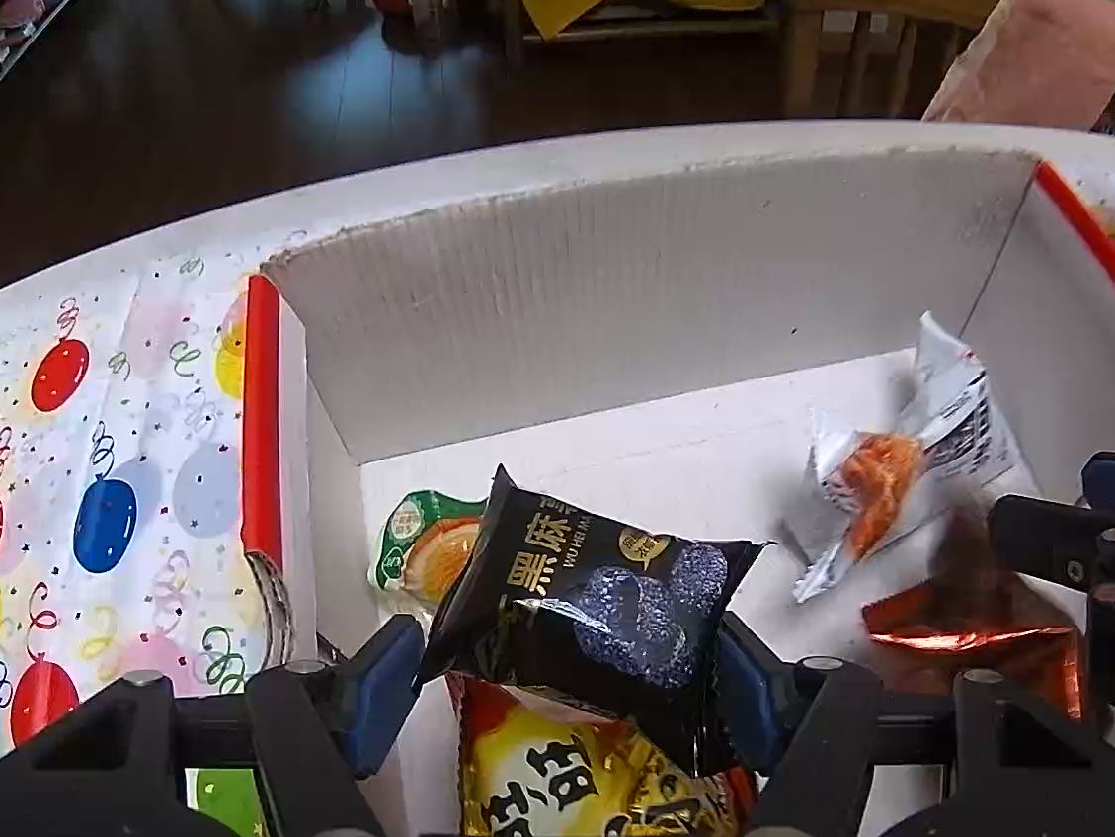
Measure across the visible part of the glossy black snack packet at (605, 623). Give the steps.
True size ≈ 5.0 cm
Edge pixels: (458, 579), (712, 655)
Size in pixels = √((712 - 458)² + (655 - 579)²) = 265 px
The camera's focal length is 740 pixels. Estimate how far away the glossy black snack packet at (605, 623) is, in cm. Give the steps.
Distance = focal length × true size / size in pixels = 740 × 5.0 / 265 = 14.0 cm
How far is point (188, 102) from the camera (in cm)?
190.1
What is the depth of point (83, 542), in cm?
27.3
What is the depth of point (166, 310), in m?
0.342
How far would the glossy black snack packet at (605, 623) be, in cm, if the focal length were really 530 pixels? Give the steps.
Distance = focal length × true size / size in pixels = 530 × 5.0 / 265 = 10.0 cm
